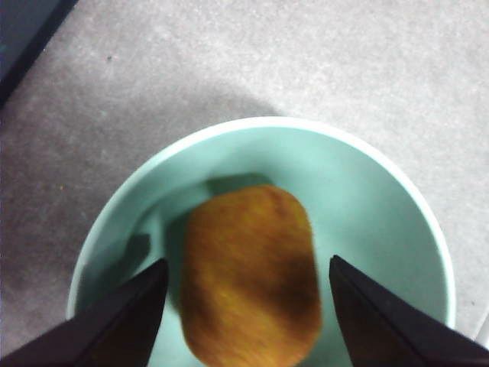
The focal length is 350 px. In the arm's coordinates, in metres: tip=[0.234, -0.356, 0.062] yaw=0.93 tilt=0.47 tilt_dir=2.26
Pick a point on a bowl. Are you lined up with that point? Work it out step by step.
Bowl: at (367, 199)
Spot straight below the gripper: (253, 267)
Offset right in the picture ≈ 0.044 m
Offset up in the picture ≈ 0.024 m
Picture right, in the arm's axes = (cos(yaw), sin(yaw)) = (cos(0.93), sin(0.93)) = (0.598, 0.802)
Picture up, in the arm's axes = (-sin(yaw), cos(yaw)) = (-0.802, 0.598)
Move = offset right × picture right + offset up × picture up = 0.044 × (0.598, 0.802) + 0.024 × (-0.802, 0.598) = (0.007, 0.050) m
Target = tip + move = (0.234, -0.356) + (0.007, 0.050) = (0.241, -0.306) m
Length of the move = √(0.007² + 0.050²) = 0.050 m
Lined up (within 0.02 m)? 0.050 ≥ 0.02, so no
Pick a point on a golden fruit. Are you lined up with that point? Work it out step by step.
Golden fruit: at (250, 277)
Spot straight below the gripper: (253, 267)
Offset right in the picture ≈ -0.002 m
Offset up in the picture ≈ -0.001 m
Picture right, in the arm's axes = (cos(yaw), sin(yaw)) = (cos(0.93), sin(0.93)) = (0.598, 0.802)
Picture up, in the arm's axes = (-sin(yaw), cos(yaw)) = (-0.802, 0.598)
Move = offset right × picture right + offset up × picture up = -0.002 × (0.598, 0.802) + (-0.001) × (-0.802, 0.598) = (0.000, -0.002) m
Target = tip + move = (0.234, -0.356) + (0.000, -0.002) = (0.234, -0.358) m
Length of the move = √(0.000² + (-0.002)²) = 0.002 m
Lined up (within 0.02 m)? 0.002 < 0.02, so yes
